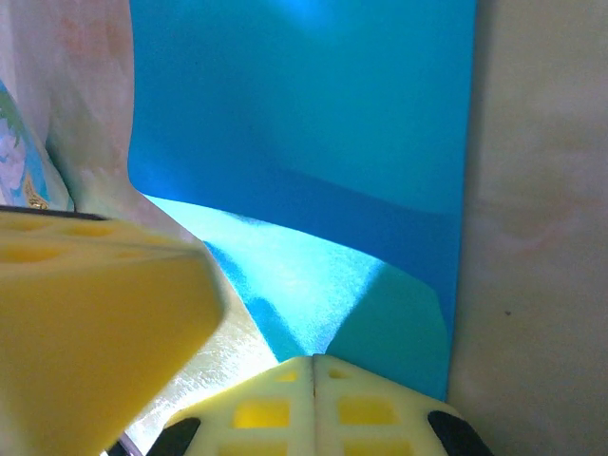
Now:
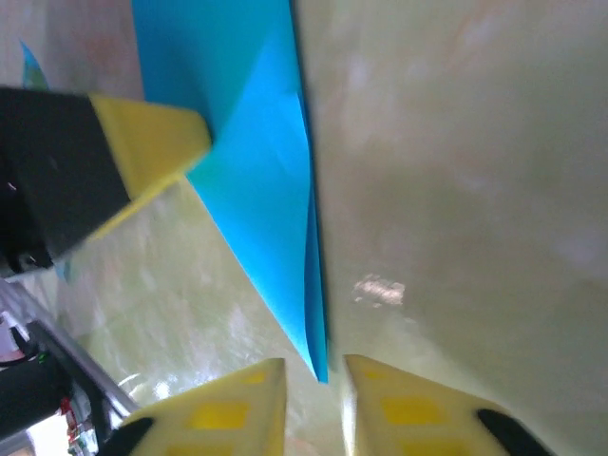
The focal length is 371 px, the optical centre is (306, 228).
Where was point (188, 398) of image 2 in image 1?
on the gripper
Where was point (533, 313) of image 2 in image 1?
out of view
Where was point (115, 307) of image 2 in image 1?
hidden
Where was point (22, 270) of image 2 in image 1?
moved
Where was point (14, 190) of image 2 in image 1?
out of view
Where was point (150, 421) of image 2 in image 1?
on the gripper
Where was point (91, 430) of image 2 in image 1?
out of view
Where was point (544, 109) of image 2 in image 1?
out of view
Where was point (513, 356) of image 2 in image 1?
out of view
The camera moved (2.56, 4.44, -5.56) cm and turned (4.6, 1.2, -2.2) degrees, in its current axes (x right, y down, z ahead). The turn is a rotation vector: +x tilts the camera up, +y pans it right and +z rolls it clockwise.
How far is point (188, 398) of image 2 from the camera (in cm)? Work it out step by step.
Same point in image 1: it moves with the camera, so can't triangulate
Depth ≈ 7.1 cm
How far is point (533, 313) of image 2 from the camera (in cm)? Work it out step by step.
Same point in image 1: out of view, so can't triangulate
Depth ≈ 8.4 cm
